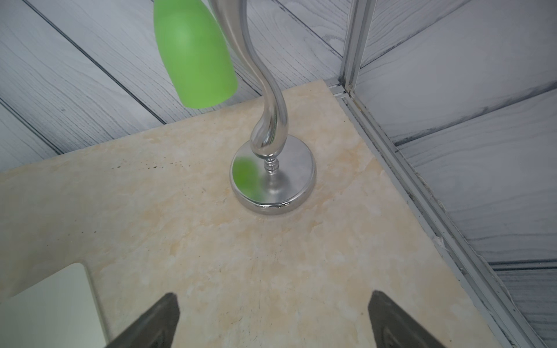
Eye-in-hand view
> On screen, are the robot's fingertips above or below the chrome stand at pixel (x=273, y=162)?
below
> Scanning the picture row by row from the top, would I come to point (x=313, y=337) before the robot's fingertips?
no
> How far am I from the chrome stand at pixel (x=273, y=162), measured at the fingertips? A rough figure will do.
0.21 meters
